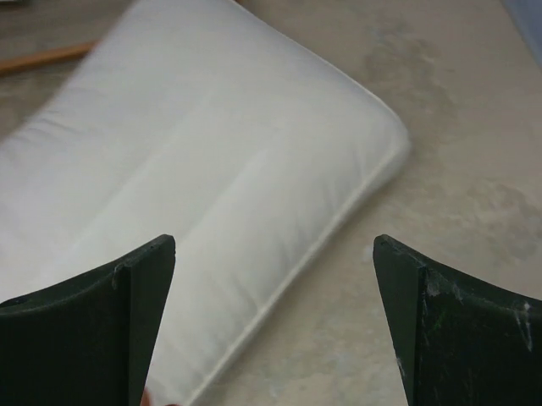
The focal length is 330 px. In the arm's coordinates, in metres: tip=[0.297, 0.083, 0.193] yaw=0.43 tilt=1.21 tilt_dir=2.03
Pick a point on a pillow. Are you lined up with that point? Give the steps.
Pillow: at (201, 130)
Spot straight below the gripper: (291, 274)
Offset right in the image ≈ -0.067 m
Offset up in the image ≈ 0.112 m
Image right, in the arm's axes = (cos(yaw), sin(yaw)) = (cos(0.43), sin(0.43)) = (0.909, 0.417)
Image up, in the arm's axes = (-sin(yaw), cos(yaw)) = (-0.417, 0.909)
Move = offset right × image right + offset up × image up = -0.067 × (0.909, 0.417) + 0.112 × (-0.417, 0.909) = (-0.108, 0.074) m
New position = tip + move = (0.297, 0.083) + (-0.108, 0.074) = (0.189, 0.157) m
Distance to move = √((-0.108)² + 0.074²) = 0.131 m
Lined up (within 0.02 m)? 0.131 ≥ 0.02, so no
